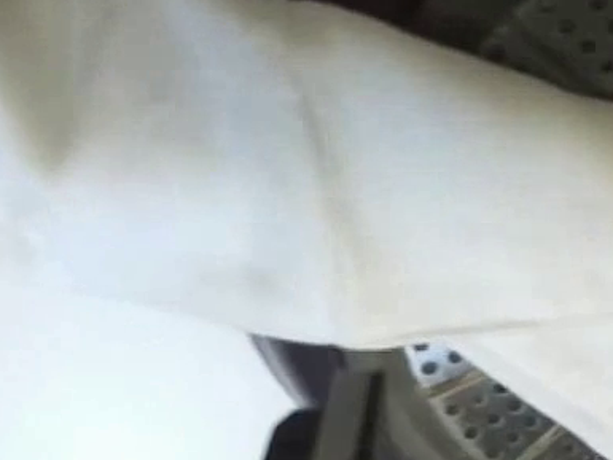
Input: Distance from camera to the spot at column 566, row 387: does it exceed 18 cm? (Y/N)
Output: Y
Input: dist the spot at column 136, row 26 to the spot at column 566, row 387? Tell me briefly.
Output: Approximately 14.8 cm.
Input: Tell me the distance from the viewpoint to the spot at column 66, row 182. Answer in a sentence.
Output: It's about 31.8 cm away.
Input: Check the photo: how much farther is the spot at column 199, row 408 than the spot at column 529, row 376? Tell me briefly.
Output: Just about 10.6 cm.
Input: Compare the depth of the spot at column 599, row 164 and the spot at column 27, row 315. Which is farther? Tell me briefly.
Output: the spot at column 27, row 315
